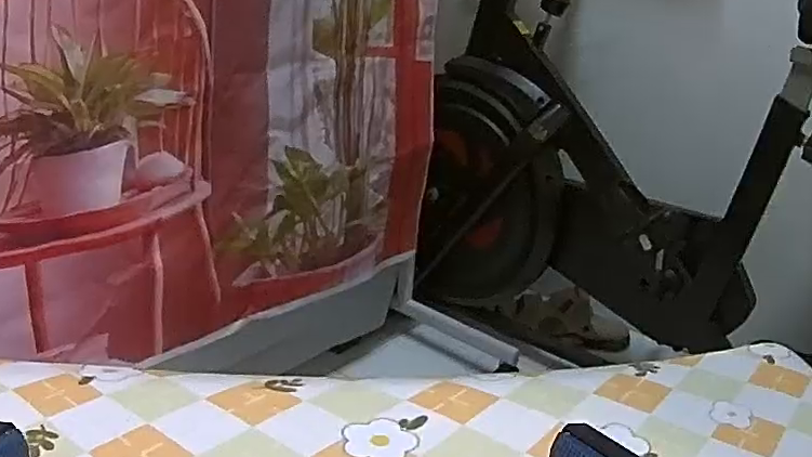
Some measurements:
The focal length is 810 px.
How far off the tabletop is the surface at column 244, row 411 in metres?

0.000

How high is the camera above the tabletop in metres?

0.364

